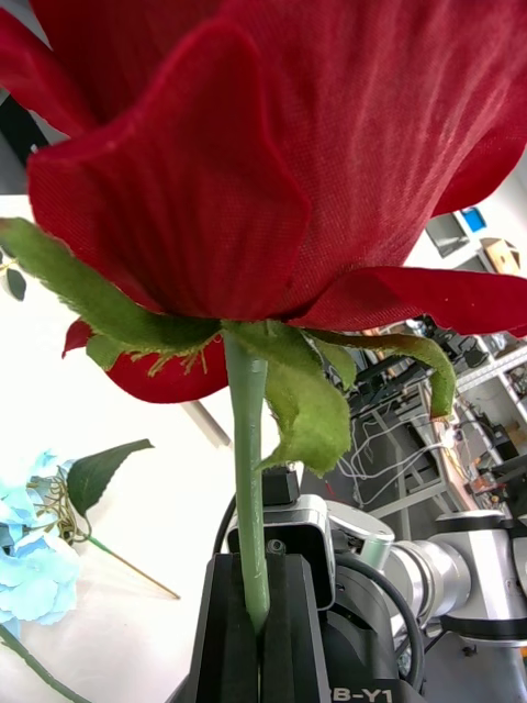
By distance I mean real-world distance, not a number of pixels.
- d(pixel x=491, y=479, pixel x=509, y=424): 1330 mm
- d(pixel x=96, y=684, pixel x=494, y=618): 357 mm
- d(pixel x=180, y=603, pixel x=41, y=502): 229 mm
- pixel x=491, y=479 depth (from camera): 2855 mm
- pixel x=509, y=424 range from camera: 3936 mm
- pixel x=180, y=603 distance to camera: 505 mm
